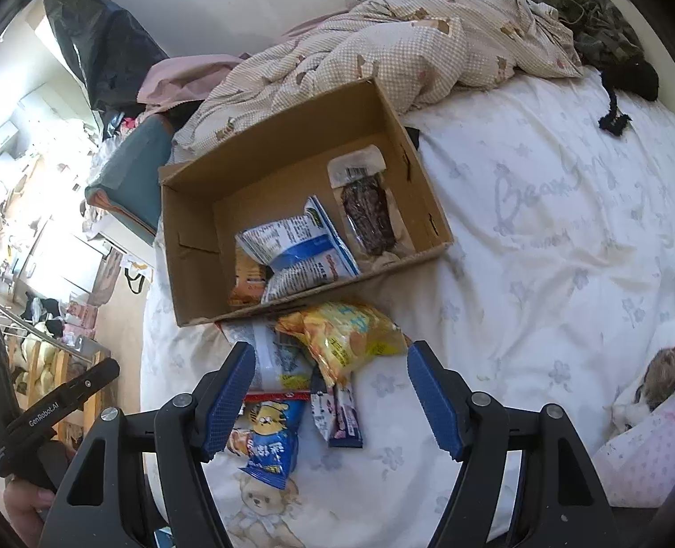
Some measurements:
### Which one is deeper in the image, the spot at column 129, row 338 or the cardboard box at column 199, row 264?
The spot at column 129, row 338.

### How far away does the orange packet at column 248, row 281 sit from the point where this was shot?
31.3 cm.

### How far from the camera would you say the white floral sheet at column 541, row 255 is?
21.5 cm.

